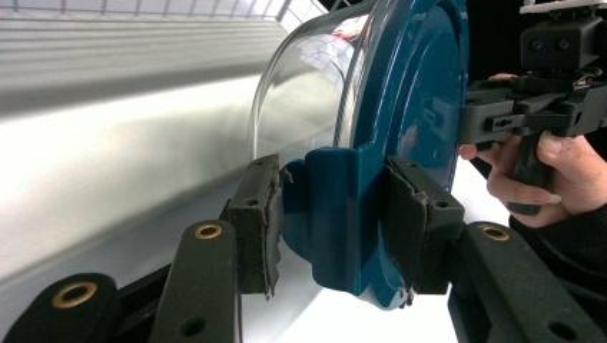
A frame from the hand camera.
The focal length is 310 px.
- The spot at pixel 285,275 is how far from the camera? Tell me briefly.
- Approximately 207 mm.
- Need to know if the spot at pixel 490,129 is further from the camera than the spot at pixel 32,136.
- yep
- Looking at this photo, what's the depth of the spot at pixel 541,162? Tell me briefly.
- Maybe 233 mm.
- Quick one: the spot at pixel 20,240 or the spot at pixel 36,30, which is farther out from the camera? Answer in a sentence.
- The farther one is the spot at pixel 36,30.
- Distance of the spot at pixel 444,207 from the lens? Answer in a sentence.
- The spot at pixel 444,207 sits about 70 mm away.
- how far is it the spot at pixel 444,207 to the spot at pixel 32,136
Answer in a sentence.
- My estimate is 192 mm.
